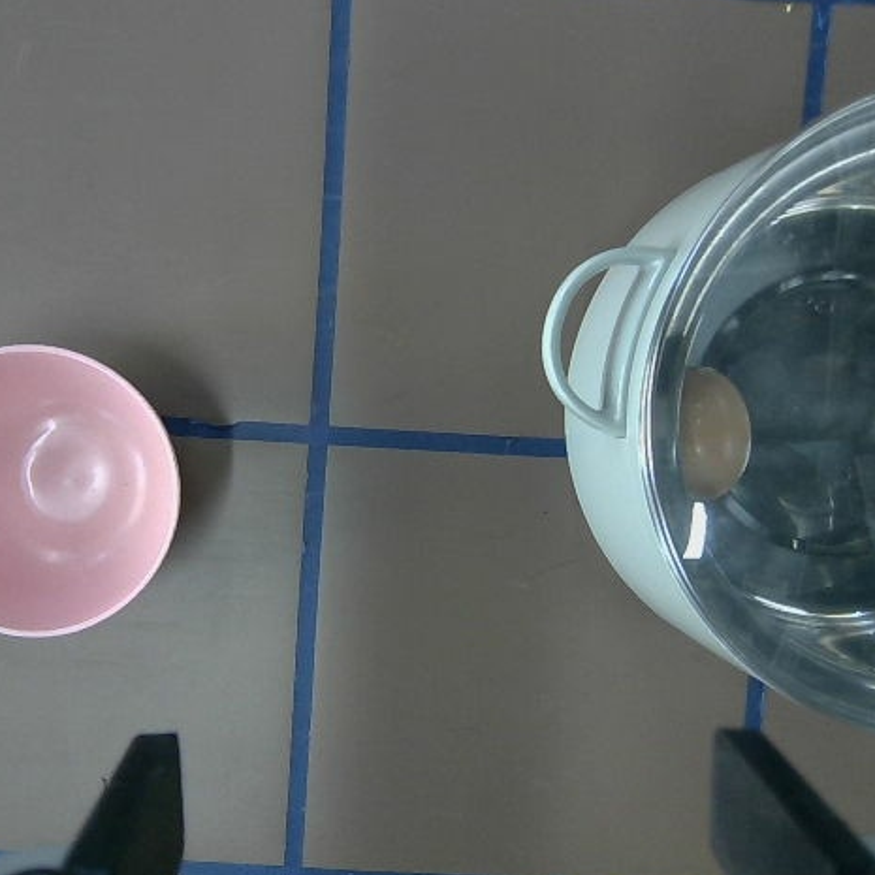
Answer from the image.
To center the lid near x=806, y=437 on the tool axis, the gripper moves 7.7 in to the right and 1.2 in up.
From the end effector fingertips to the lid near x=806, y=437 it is 12.9 in.
